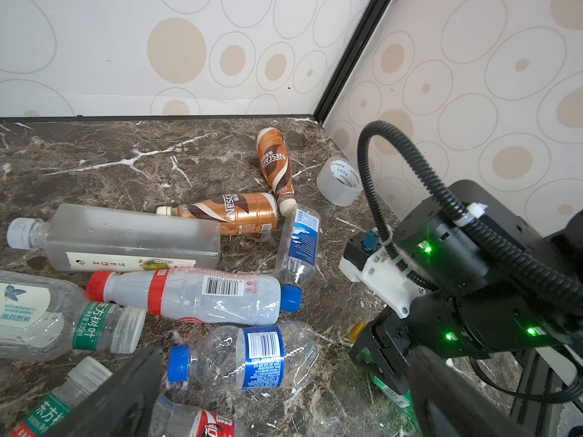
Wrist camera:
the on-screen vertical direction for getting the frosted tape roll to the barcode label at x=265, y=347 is down
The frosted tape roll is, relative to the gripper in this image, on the right.
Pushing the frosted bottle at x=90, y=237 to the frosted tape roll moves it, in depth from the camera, farther
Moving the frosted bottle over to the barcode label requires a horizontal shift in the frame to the right.
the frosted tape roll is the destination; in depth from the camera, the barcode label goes farther
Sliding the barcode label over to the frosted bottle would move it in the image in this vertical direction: up.
